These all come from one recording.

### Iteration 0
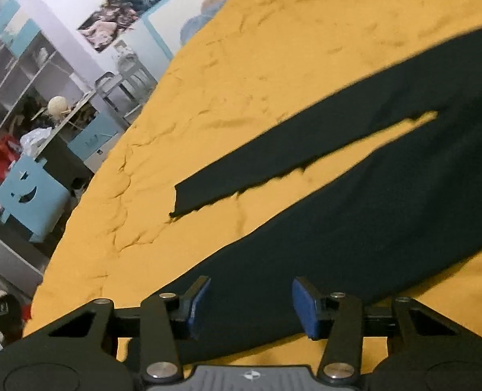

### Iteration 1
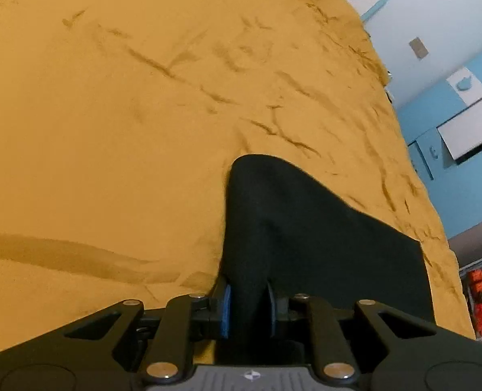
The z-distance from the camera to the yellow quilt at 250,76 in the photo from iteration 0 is 77.4 cm.
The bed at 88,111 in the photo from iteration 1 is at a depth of 13.8 cm.
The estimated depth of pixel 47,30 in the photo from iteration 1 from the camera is 14.7 cm.
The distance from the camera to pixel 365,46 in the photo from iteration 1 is 121.6 cm.
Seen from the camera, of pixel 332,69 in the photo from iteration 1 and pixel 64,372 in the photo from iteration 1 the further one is pixel 332,69 in the photo from iteration 1.
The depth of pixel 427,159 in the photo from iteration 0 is 25.0 cm.
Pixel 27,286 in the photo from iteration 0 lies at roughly 172.9 cm from the camera.
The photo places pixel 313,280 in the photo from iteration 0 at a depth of 22.1 cm.
